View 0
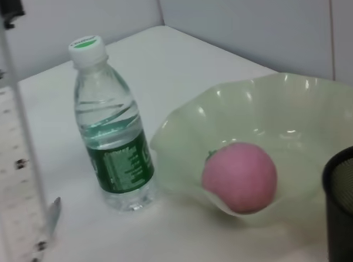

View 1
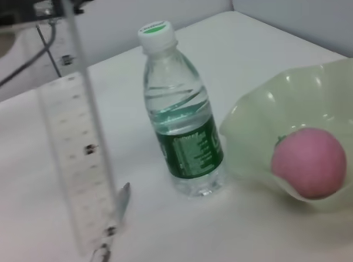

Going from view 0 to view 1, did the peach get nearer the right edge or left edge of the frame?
right edge
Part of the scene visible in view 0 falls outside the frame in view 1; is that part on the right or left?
right
